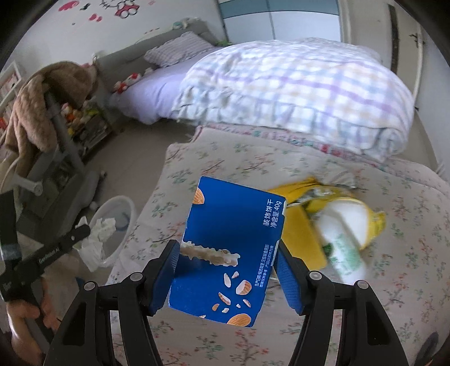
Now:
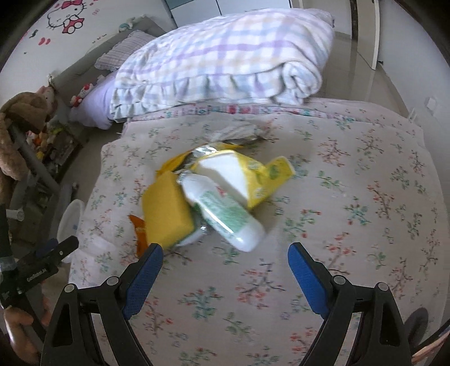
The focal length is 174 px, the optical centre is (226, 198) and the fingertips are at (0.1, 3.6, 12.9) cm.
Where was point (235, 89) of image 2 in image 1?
[339, 133]
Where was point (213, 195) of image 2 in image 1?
[344, 238]
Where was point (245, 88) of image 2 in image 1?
[345, 135]
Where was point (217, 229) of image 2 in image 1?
[338, 267]
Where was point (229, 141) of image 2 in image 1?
[339, 185]
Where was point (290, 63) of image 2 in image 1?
[392, 129]
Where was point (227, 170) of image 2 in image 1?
[351, 216]
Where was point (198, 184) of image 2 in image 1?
[333, 227]
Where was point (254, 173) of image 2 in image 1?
[374, 224]
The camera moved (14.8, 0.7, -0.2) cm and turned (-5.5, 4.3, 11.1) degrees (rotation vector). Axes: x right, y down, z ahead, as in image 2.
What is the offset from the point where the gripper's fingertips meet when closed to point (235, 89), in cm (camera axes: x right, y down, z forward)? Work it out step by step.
Same point in image 1: (339, 133)
Lens distortion: too large to triangulate
Depth ≈ 26.4 cm
Right of the camera ≈ 1.7 cm
Down from the camera ≈ -19.3 cm
From the fingertips = (right, down, depth) - fingertips = (1.7, -19.3, 26.4) - (0.1, 3.6, 12.9) = (1.6, -22.9, 13.5) cm
Between the fingers? no
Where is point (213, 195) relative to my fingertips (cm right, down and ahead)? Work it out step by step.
Same point in image 1: (344, 238)
Lens distortion: too large to triangulate
Depth ≈ 18.6 cm
Right of the camera = (x - centre x) × depth / focal length = (213 - 226) × 18.6 / 174 = -1.4 cm
Down from the camera = (y - centre y) × depth / focal length = (195 - 198) × 18.6 / 174 = -0.3 cm
From the fingertips = (right, down, depth) - fingertips = (-1.4, -0.3, 18.6) - (0.1, 3.6, 12.9) = (-1.5, -3.9, 5.7) cm
Between the fingers? no
